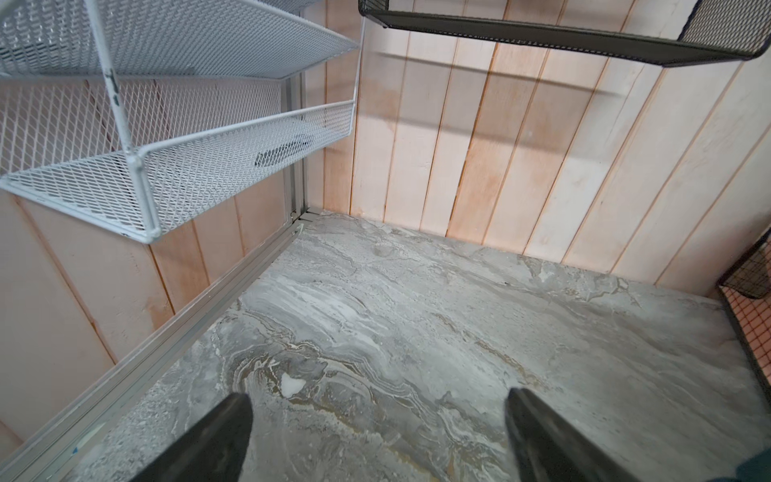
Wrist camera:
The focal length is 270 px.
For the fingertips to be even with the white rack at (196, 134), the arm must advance 95 millimeters.
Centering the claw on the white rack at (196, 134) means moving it 99 millimeters left and 73 millimeters up.
